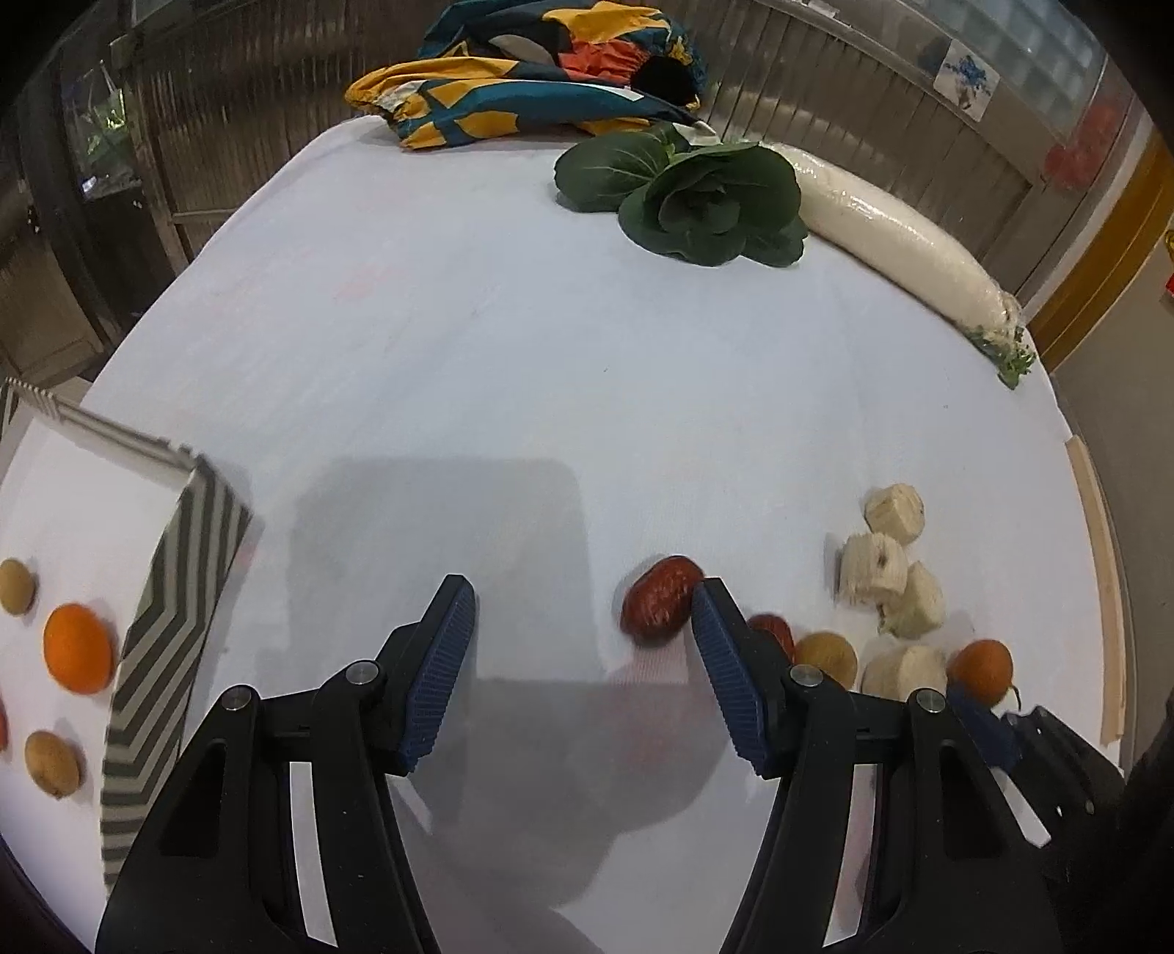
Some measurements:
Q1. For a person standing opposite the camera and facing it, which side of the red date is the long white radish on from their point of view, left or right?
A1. Left.

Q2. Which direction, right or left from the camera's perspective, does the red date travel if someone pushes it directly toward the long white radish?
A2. Right.

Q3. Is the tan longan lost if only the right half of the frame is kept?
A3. No.

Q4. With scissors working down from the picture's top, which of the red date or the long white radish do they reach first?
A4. The long white radish.

